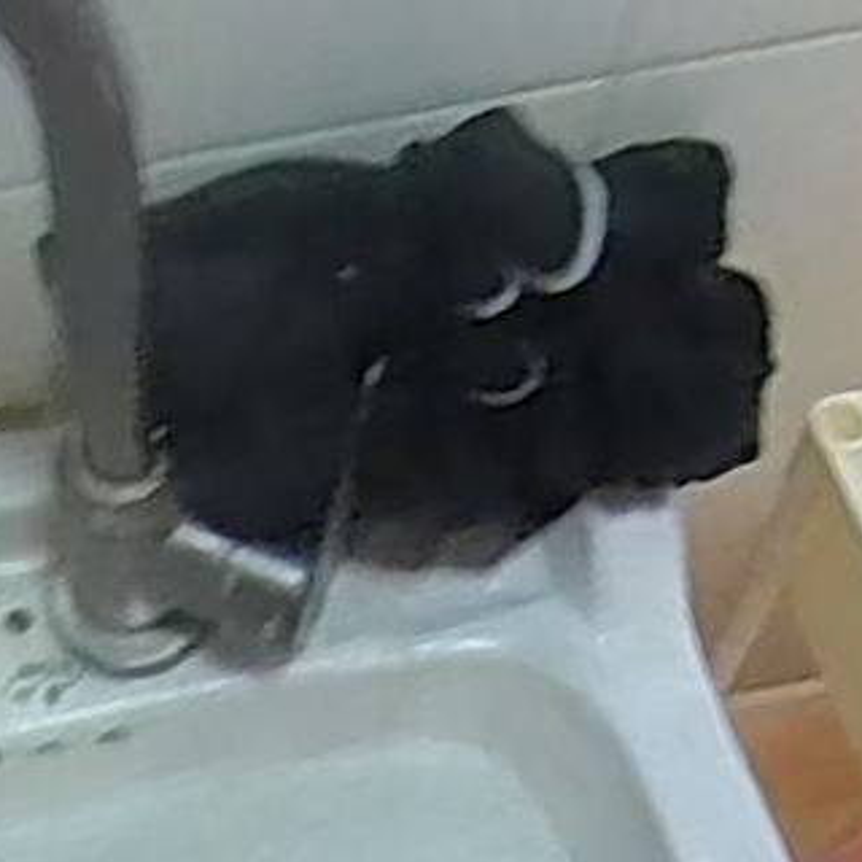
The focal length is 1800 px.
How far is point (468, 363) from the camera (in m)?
0.522
